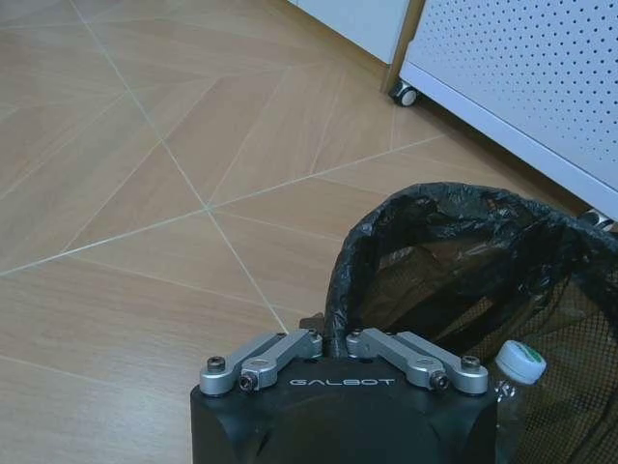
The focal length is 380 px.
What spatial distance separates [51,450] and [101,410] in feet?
0.155

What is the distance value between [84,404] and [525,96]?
793 mm

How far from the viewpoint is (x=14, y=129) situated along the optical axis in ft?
2.165

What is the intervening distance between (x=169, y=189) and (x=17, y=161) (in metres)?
0.249

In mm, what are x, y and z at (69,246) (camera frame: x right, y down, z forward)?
(-323, 13, 504)

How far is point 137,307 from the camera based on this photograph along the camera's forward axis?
0.454 meters

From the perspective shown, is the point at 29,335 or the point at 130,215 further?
the point at 130,215

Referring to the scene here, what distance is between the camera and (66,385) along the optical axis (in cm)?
38.2

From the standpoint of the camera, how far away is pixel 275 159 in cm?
70.0

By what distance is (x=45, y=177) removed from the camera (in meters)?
0.590

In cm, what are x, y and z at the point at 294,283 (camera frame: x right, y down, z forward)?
(-2.1, 6.2, 51.2)

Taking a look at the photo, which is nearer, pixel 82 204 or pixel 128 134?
pixel 82 204

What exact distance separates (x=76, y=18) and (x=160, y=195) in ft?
2.524

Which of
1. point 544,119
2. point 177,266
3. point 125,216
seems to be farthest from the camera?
point 544,119

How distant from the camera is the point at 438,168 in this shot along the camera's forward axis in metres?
0.752

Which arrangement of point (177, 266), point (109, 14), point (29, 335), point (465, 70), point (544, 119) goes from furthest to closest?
1. point (109, 14)
2. point (465, 70)
3. point (544, 119)
4. point (177, 266)
5. point (29, 335)

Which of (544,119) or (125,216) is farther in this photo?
(544,119)

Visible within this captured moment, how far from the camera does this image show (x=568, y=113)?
623 millimetres

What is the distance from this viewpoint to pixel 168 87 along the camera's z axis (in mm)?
830

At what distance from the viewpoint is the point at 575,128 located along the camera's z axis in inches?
24.44

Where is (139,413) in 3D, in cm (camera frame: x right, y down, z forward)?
(-16.9, 17.4, 37.3)

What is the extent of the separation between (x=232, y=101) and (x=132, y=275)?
486mm

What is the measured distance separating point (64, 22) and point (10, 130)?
50.3cm
